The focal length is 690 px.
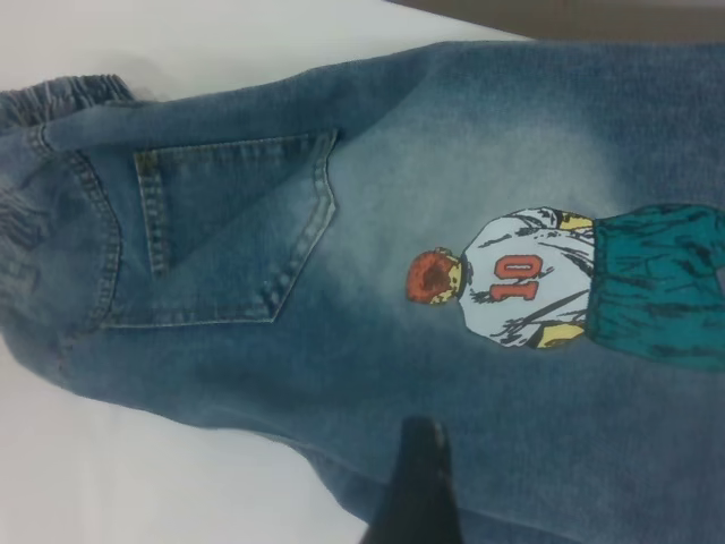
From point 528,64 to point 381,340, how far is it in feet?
0.45

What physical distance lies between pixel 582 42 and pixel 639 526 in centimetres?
20.0

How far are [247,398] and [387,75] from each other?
6.63 inches

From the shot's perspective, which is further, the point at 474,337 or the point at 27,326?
the point at 27,326

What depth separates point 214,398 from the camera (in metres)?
0.34

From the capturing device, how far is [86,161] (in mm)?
368

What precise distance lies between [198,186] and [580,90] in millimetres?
194

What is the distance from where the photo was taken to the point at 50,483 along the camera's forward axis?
1.397ft

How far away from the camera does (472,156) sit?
29.8 cm

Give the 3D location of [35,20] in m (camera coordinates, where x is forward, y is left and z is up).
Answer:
(0.528, 0.244, 0.196)

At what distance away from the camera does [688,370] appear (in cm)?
24.8

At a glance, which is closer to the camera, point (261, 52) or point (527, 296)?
point (527, 296)

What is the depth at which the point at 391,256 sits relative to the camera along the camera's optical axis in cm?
30.5

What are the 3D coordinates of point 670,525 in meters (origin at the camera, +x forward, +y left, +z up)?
(0.252, -0.114, -0.090)

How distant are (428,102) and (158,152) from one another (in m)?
0.15

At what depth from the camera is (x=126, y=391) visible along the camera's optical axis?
35.7cm

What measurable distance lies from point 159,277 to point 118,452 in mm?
117

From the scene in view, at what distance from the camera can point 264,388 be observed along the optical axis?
1.057ft

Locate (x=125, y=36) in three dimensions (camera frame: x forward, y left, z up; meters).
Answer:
(0.491, 0.163, 0.171)

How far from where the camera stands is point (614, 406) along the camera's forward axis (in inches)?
10.10
